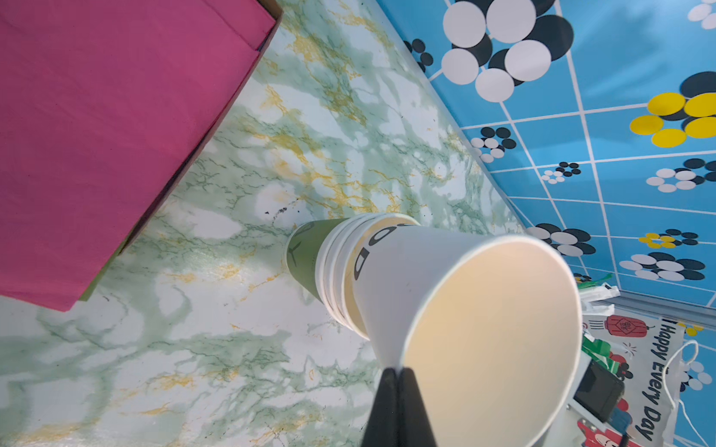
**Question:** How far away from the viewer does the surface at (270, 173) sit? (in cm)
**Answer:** 30.0 cm

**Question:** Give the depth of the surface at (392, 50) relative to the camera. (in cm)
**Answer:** 37.7 cm

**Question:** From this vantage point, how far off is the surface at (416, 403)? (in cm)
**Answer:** 7.6 cm

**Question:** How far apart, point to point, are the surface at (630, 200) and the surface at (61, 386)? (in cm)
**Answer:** 73.1 cm

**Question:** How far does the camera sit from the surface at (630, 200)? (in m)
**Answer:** 0.450 m

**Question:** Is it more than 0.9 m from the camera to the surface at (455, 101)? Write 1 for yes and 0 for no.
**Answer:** 0

